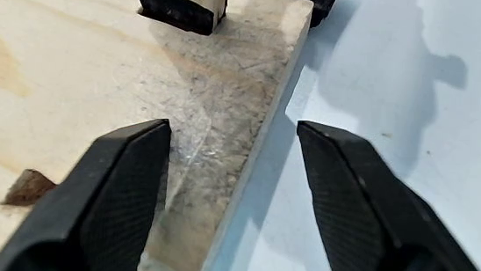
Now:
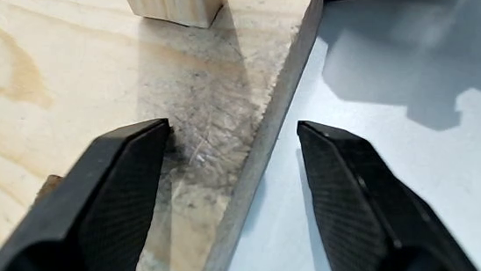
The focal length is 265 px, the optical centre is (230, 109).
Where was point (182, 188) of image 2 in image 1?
moved
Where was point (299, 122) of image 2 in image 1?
on the gripper
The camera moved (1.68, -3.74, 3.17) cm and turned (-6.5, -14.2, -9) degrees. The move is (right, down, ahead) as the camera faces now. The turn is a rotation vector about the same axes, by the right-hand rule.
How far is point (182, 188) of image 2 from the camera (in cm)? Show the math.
Match in image 1: it moved, so can't triangulate
Depth ≈ 8.9 cm
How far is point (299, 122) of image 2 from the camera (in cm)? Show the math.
Match in image 1: it moves with the camera, so can't triangulate
Depth ≈ 9.6 cm
